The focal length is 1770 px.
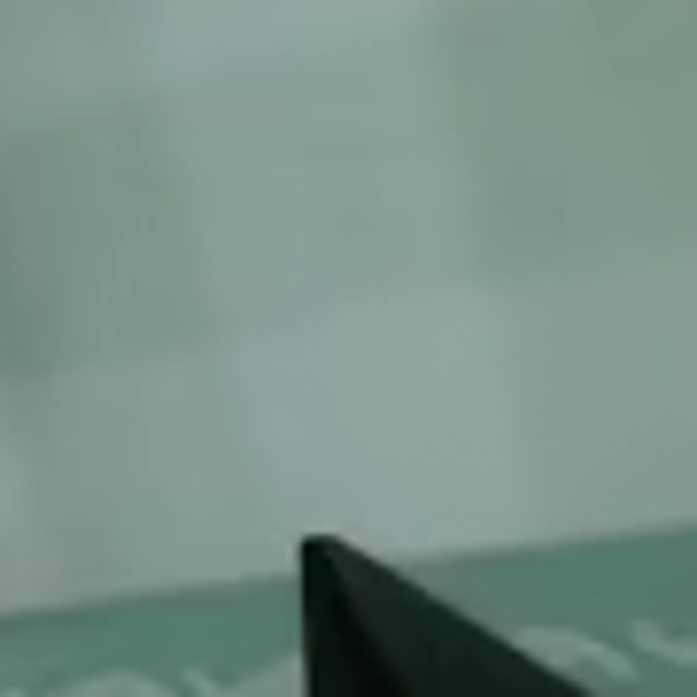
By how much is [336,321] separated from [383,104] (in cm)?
3.4

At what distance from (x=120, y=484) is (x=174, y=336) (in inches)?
1.16

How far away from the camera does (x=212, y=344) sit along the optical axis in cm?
26.7

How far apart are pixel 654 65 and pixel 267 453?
0.273ft

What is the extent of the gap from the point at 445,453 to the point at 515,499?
12mm

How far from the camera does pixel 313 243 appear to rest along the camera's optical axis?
0.254m

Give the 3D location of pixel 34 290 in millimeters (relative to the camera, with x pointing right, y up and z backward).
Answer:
(-48, 9, -273)

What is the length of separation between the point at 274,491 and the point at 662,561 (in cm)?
5.7

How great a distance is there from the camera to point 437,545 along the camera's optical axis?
0.882 ft

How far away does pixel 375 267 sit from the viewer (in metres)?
0.253

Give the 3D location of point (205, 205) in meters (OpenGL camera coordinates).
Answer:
(-0.021, 0.021, -0.257)

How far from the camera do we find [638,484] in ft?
0.834

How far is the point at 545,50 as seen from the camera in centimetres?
23.2

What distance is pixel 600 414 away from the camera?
25.2cm

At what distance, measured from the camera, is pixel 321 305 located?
0.258 m

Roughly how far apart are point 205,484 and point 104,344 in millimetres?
27

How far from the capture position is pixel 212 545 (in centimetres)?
28.2

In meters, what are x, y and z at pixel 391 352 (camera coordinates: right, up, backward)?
(0.006, -0.001, -0.258)
